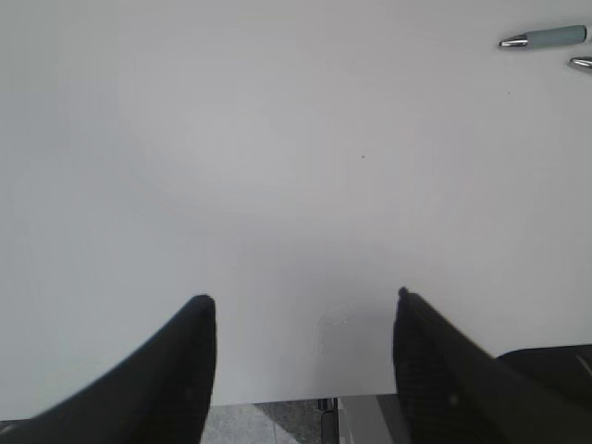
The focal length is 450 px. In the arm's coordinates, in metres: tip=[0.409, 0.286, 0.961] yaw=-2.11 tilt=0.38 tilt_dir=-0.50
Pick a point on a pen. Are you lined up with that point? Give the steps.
Pen: pixel (576, 34)
Where the gripper would land: (305, 253)
Offset right in the image ≈ 0.182 m
Offset up in the image ≈ 0.150 m
Image right, in the arm's axes = (cos(yaw), sin(yaw)) = (cos(-2.11), sin(-2.11)) = (-0.513, -0.858)
Image up, in the arm's axes = (-sin(yaw), cos(yaw)) = (0.858, -0.513)
Move = offset right × image right + offset up × image up = 0.182 × (-0.513, -0.858) + 0.150 × (0.858, -0.513) = (0.035, -0.233) m
Goal = tip + move = (0.409, 0.286) + (0.035, -0.233) = (0.444, 0.053) m
Distance to move = √(0.035² + (-0.233)²) = 0.236 m
Lined up (within 0.02 m)? 0.236 ≥ 0.02, so no
